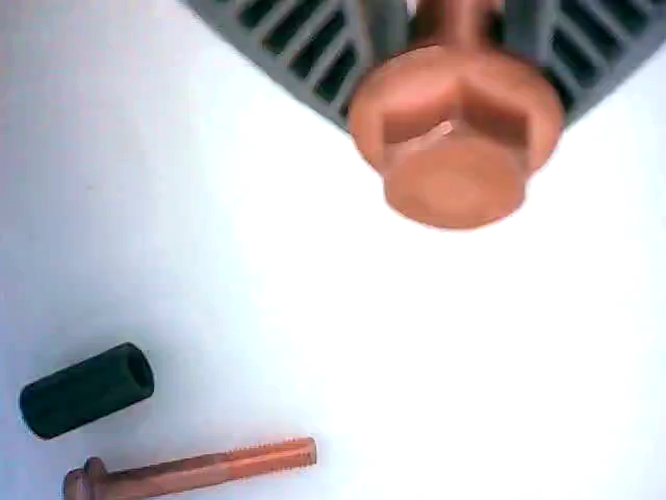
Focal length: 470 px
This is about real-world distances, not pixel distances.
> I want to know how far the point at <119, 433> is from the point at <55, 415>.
About 46 millimeters
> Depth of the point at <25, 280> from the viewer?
About 323 millimeters
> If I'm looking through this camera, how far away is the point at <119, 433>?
About 304 millimeters
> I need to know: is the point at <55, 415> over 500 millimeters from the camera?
No
